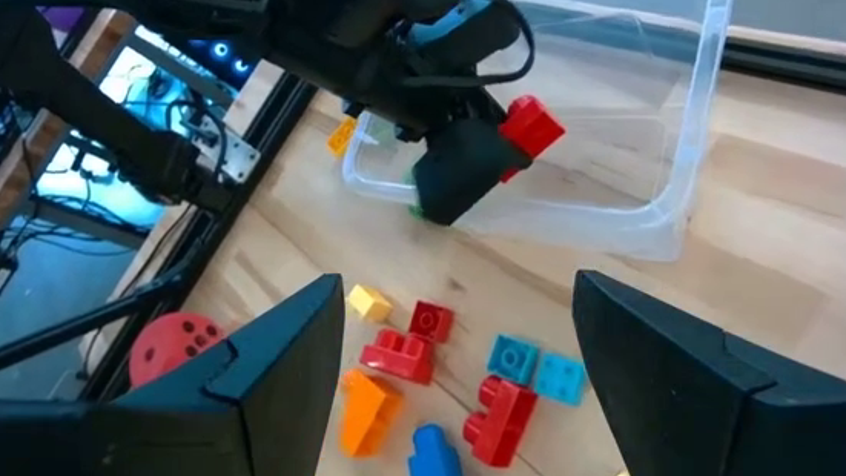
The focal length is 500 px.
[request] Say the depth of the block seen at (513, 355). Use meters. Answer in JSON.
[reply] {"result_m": 0.407}
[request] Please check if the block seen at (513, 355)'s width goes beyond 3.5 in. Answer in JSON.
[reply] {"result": false}
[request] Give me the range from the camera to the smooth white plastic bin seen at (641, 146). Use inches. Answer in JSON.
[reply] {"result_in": 17.0}
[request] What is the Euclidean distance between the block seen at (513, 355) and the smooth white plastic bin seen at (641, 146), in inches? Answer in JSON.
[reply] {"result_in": 8.2}
